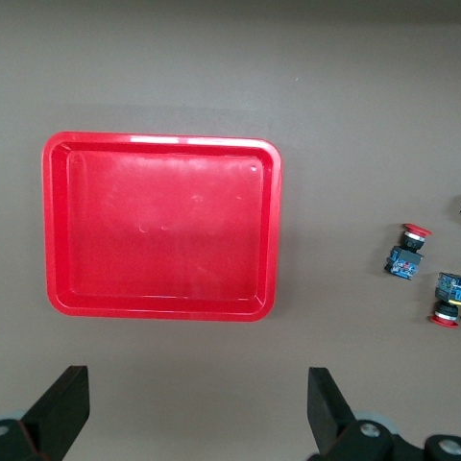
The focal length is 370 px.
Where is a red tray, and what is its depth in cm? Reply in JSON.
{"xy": [163, 223], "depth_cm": 55.4}
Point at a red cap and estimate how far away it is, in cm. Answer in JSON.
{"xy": [413, 228], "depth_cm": 54.1}
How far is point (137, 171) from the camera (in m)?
0.542
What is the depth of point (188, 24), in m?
0.513
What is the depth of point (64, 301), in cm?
54.8
